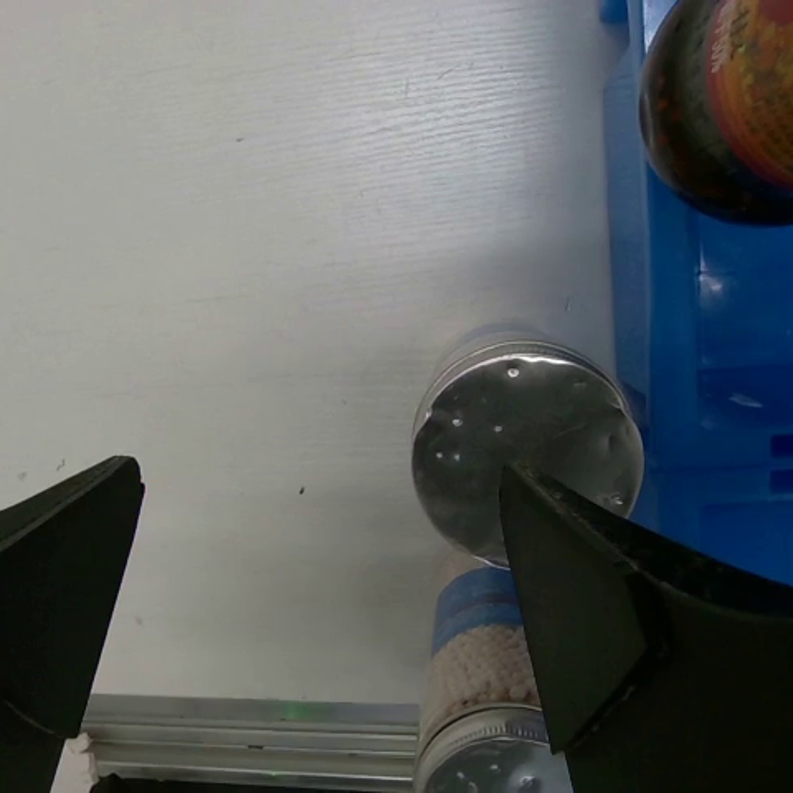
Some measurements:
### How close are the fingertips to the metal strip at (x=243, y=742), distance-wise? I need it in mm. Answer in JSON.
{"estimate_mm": 291}

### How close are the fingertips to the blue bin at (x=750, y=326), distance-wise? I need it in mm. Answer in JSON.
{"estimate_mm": 230}

